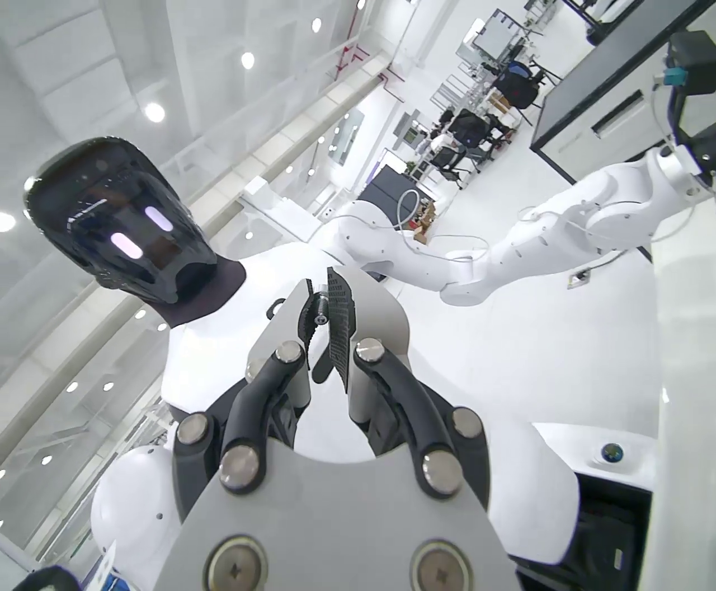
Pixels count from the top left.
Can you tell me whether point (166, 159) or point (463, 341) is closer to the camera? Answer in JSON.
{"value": "point (463, 341)"}

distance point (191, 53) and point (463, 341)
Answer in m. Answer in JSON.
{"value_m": 4.52}

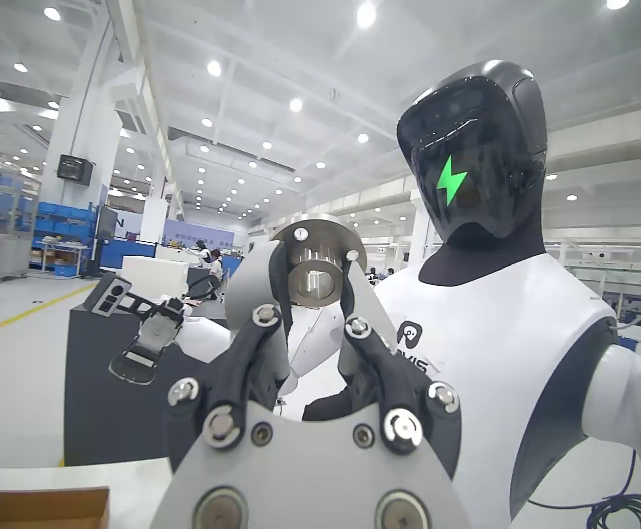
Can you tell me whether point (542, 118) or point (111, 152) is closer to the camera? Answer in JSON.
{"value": "point (542, 118)"}

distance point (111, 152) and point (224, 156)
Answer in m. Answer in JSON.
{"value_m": 2.88}

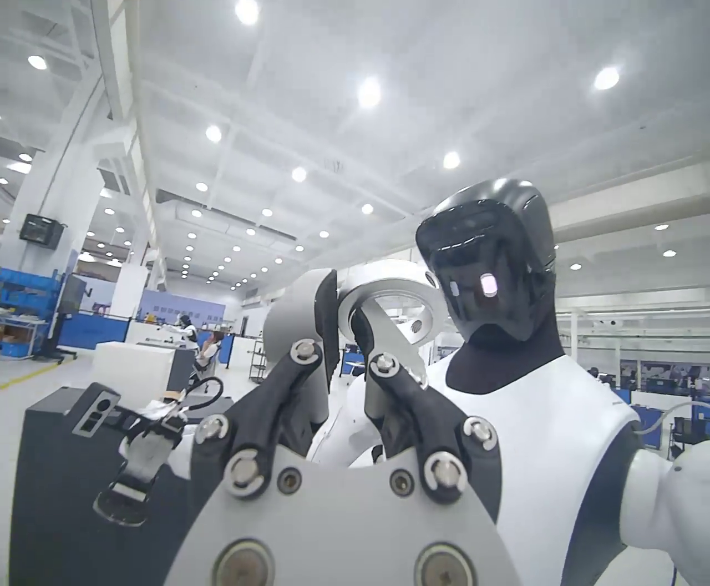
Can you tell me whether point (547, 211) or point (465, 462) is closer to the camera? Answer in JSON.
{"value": "point (465, 462)"}

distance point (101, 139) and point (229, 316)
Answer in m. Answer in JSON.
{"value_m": 4.76}

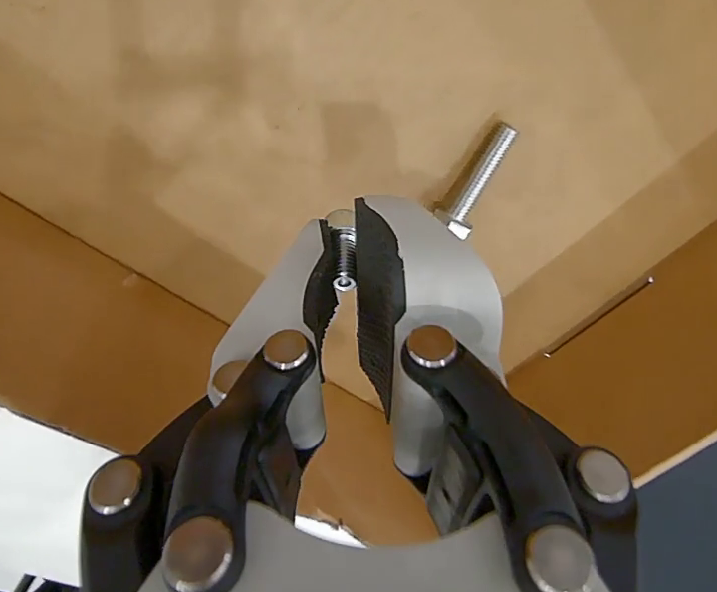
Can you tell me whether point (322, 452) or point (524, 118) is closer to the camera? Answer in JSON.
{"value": "point (524, 118)"}

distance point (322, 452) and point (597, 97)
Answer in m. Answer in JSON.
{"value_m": 0.16}

